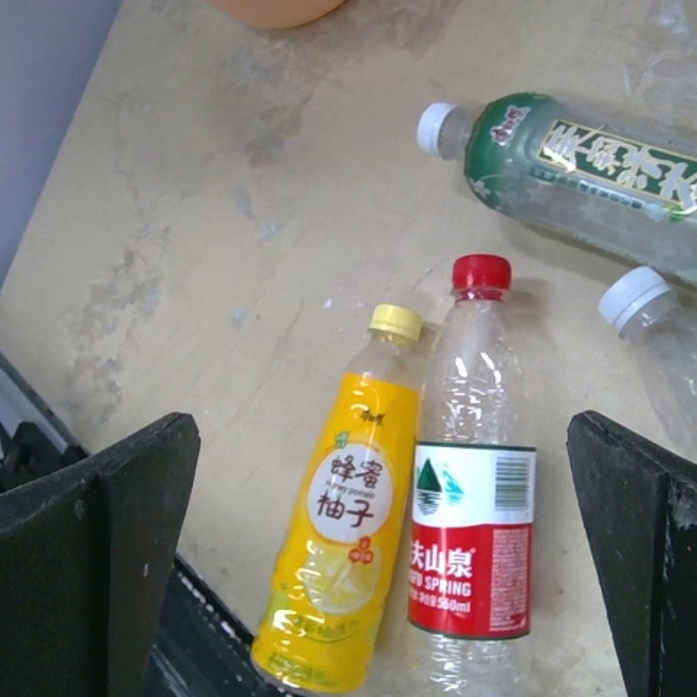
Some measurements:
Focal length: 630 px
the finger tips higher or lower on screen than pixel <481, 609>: Higher
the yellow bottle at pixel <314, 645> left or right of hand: Left
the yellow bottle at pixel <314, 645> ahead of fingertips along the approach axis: 6 millimetres
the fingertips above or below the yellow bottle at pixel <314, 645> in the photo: Above
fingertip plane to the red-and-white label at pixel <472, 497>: 54 millimetres
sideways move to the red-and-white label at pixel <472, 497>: Right 42 millimetres
